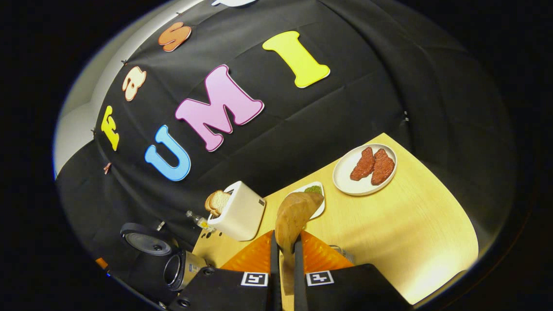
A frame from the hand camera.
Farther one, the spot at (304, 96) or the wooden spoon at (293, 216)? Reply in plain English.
The spot at (304, 96) is farther.
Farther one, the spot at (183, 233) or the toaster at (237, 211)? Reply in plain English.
The spot at (183, 233) is farther.
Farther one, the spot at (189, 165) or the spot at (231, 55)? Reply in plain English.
The spot at (189, 165) is farther.
